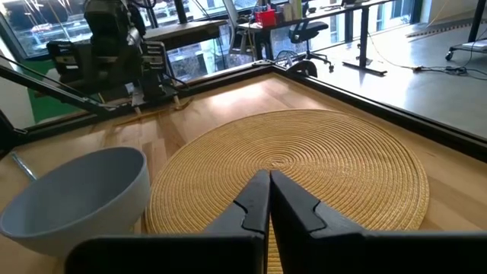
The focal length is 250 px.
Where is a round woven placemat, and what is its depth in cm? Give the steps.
Position in the image: (335, 152)
Edge pixels: (160, 172), (422, 168)
Size in the image = √((422 − 160)² + (172 − 168)²) = 262 px
Actual size ≈ 36.9 cm
Depth = focal length × actual size ÷ size in the image = 250 × 36.9 ÷ 262 = 35.2 cm
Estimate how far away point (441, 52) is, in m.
3.022
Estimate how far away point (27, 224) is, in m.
0.248
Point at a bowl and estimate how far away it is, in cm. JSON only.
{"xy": [84, 204], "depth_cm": 30.6}
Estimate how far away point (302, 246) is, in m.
0.064
